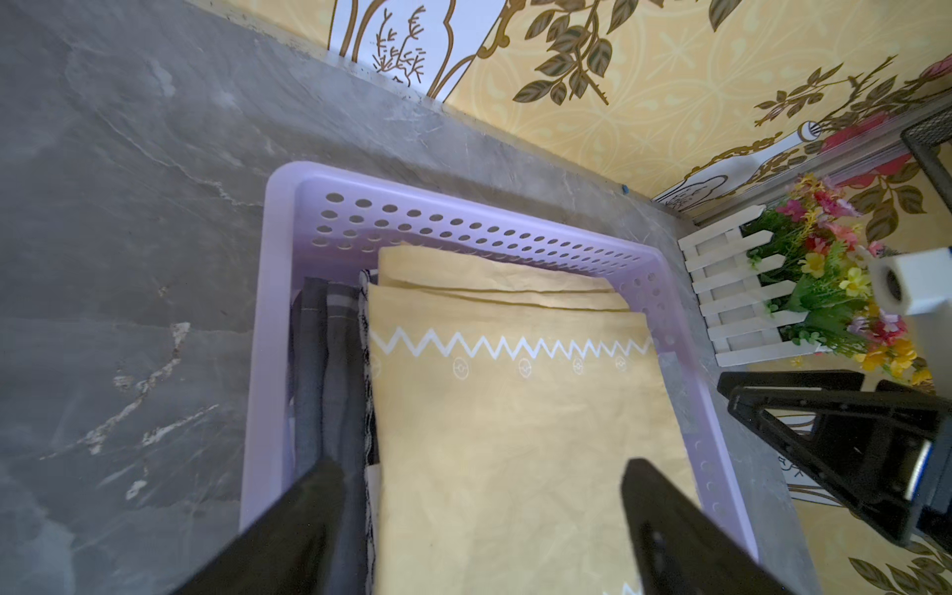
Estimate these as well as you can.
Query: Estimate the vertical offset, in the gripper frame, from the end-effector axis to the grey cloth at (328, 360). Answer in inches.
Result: down 1.2in
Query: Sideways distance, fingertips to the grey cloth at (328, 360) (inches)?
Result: left 3.3in
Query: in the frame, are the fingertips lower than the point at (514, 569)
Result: no
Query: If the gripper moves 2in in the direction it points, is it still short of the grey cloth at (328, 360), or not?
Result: yes
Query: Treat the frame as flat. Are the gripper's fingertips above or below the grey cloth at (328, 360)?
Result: below
